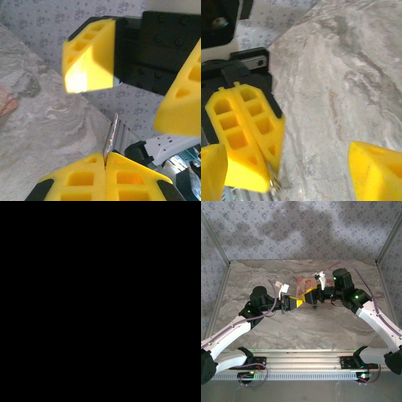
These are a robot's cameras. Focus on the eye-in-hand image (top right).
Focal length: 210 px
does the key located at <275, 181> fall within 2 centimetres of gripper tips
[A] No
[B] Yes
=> [A] No
